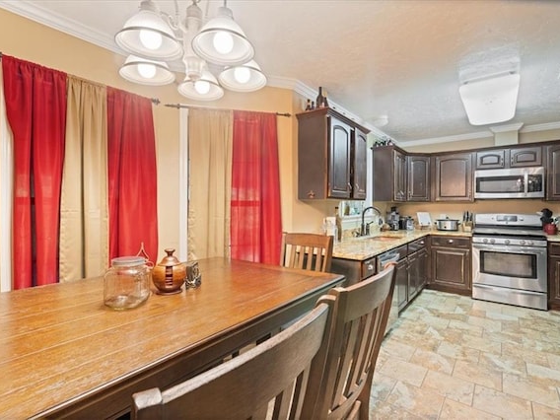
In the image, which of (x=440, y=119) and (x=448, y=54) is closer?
(x=448, y=54)

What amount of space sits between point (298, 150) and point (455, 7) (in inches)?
64.2

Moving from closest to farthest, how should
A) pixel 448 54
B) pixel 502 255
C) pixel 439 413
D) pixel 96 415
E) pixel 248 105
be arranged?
pixel 96 415
pixel 439 413
pixel 448 54
pixel 248 105
pixel 502 255

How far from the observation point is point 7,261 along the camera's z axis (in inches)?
69.4

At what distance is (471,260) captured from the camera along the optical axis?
3957 mm

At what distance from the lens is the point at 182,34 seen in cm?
156

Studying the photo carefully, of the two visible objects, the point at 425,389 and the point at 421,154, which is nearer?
the point at 425,389

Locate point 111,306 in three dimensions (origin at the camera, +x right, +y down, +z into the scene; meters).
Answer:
(-0.69, 0.39, 1.18)

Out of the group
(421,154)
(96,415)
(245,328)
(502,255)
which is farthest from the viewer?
(421,154)

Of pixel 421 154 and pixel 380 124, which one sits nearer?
pixel 380 124

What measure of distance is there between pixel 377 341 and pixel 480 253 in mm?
3586

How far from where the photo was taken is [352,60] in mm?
2504

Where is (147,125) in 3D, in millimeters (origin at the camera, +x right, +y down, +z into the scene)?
(-1081, -688, 2342)

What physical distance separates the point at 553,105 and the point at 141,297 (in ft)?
15.6

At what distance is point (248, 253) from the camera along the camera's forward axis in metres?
2.78

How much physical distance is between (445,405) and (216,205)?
2264mm

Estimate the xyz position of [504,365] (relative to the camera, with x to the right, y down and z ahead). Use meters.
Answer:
(1.78, 1.23, 2.28)

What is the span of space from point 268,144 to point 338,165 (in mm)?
748

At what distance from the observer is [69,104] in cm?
193

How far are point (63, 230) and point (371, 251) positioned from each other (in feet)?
7.92

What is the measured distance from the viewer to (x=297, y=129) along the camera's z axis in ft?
9.85

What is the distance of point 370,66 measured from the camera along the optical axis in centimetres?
260

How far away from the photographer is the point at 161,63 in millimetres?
1599
